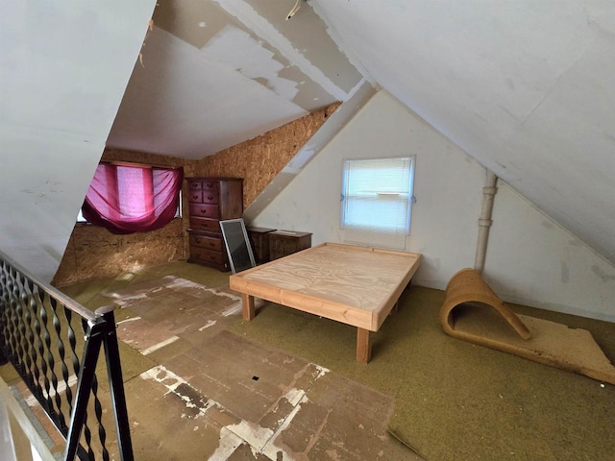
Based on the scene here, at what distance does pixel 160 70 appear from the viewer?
201 cm

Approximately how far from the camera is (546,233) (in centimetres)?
259

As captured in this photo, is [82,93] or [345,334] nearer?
[82,93]

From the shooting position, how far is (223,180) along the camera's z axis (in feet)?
12.7

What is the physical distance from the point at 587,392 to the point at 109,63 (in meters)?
3.68

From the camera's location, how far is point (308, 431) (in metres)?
1.30

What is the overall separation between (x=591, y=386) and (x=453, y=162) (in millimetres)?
2307

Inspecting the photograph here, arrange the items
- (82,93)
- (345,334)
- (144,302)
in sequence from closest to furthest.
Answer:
1. (82,93)
2. (345,334)
3. (144,302)

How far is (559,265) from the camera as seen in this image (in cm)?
256

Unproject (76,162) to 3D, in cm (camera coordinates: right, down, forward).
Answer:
(-187, -55, 194)

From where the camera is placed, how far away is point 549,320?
96.3 inches

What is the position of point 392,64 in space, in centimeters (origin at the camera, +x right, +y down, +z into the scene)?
(63, -122, 177)

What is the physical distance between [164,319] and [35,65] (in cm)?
211

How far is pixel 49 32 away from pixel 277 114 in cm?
223

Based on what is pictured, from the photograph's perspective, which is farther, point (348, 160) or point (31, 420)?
point (348, 160)

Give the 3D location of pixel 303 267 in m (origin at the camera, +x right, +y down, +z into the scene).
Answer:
(-0.05, 0.41, 2.67)

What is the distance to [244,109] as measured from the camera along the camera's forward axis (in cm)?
293

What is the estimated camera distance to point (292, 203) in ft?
13.9

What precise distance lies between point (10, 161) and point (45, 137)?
33 cm

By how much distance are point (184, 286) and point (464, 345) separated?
3275 millimetres

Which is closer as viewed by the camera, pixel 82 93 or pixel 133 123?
pixel 82 93

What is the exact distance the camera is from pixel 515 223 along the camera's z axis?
8.90ft

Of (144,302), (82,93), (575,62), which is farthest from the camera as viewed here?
(144,302)
